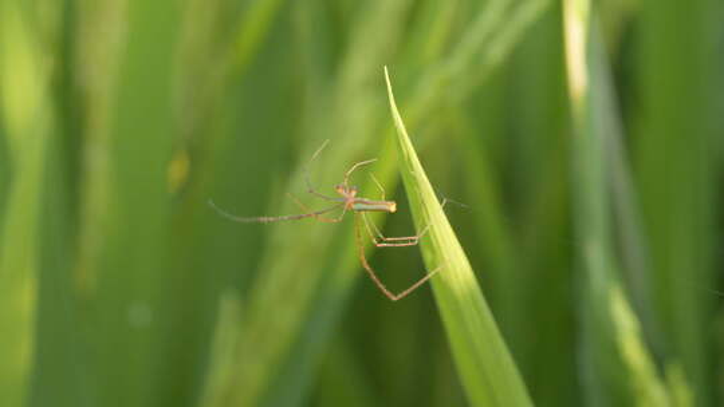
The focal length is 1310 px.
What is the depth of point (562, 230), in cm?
25.6
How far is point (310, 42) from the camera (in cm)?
26.0
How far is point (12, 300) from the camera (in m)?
0.196
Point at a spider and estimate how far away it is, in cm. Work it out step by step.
Pixel: (359, 220)
Edge pixels: (209, 201), (437, 268)
Size in the image = √((437 − 209)² + (268 − 201)²) = 238 px
Actual size ≈ 4.0 cm
Depth = focal length × actual size ÷ size in the image = 1310 × 4.0 ÷ 238 = 22.0 cm
